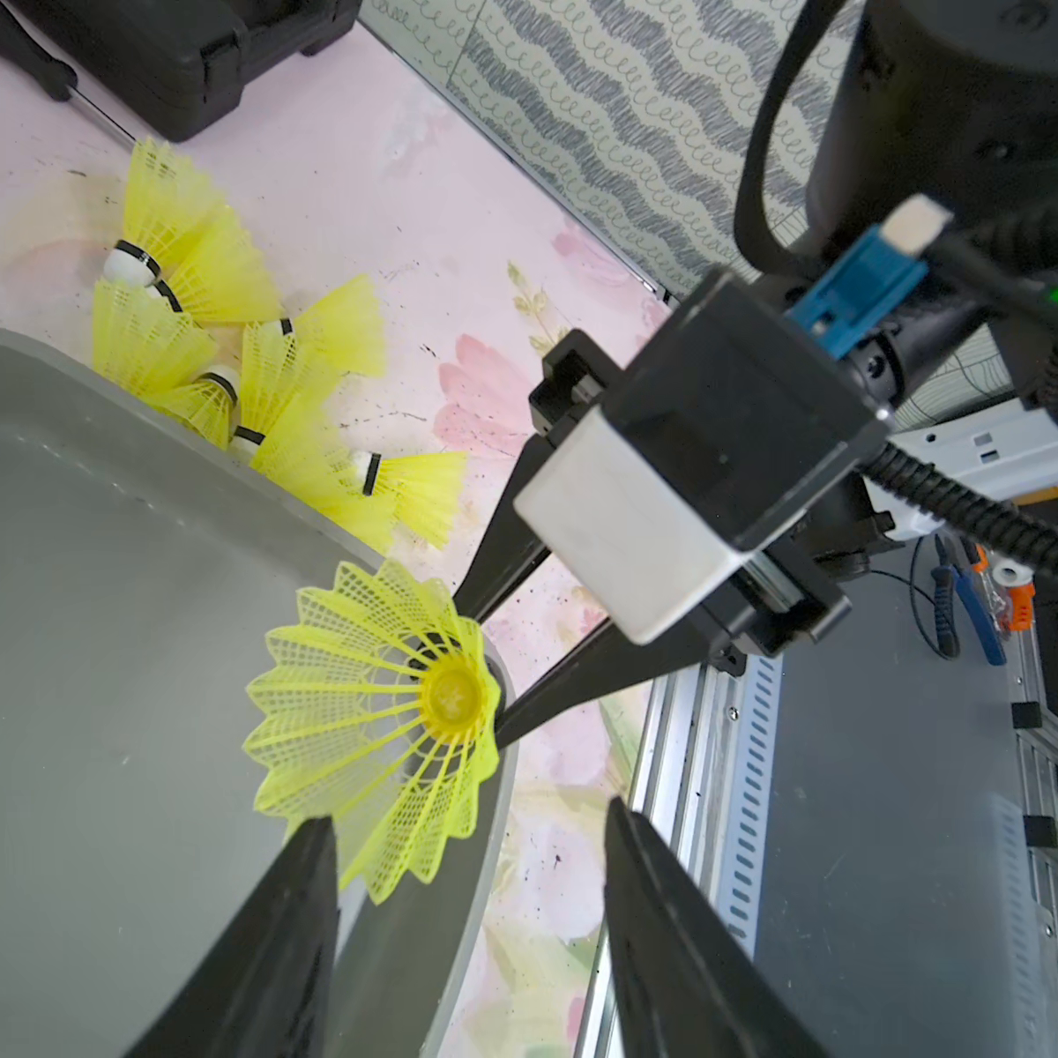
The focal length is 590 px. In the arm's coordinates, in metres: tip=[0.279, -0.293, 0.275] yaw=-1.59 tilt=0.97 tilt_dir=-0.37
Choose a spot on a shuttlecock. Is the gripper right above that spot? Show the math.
Shuttlecock: at (371, 740)
Going straight down, the gripper lands at: (250, 813)
Error right in the picture ~ 0.000 m
Error up in the picture ~ 0.020 m
Picture right, in the arm's axes = (cos(yaw), sin(yaw)) = (cos(-1.59), sin(-1.59)) = (-0.019, -1.000)
Picture up, in the arm's axes = (-sin(yaw), cos(yaw)) = (1.000, -0.019)
Move = error right * picture right + error up * picture up = 0.000 * (-0.019, -1.000) + 0.020 * (1.000, -0.019) = (0.020, 0.000) m
New position = tip + move = (0.279, -0.293) + (0.020, 0.000) = (0.299, -0.293) m
Length of the move = sqrt(0.020**2 + 0.000**2) = 0.02000 m
Lined up (within 0.02 m)? 0.02000 >= 0.02, so no
